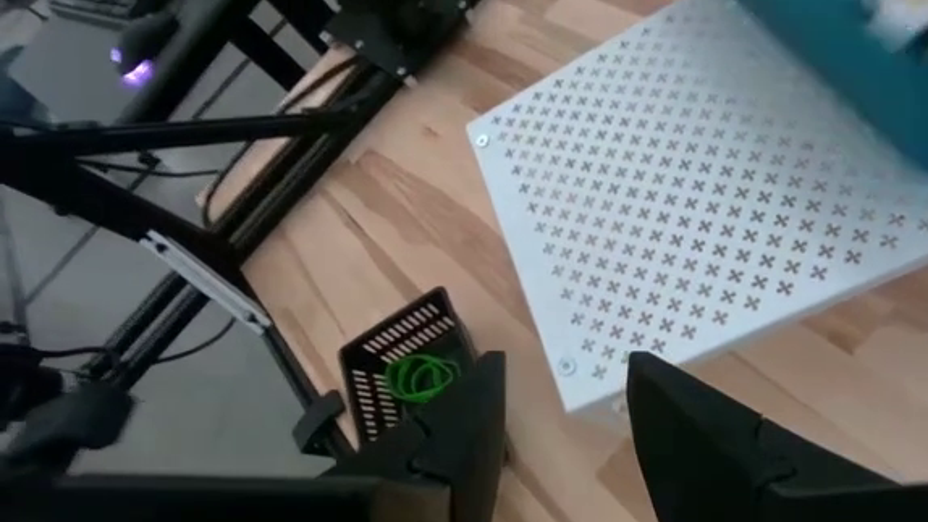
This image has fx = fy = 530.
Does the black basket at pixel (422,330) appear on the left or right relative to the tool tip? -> Left
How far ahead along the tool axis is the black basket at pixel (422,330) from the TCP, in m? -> About 0.327 metres
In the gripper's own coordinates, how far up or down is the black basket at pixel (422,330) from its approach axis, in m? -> Down 0.149 metres
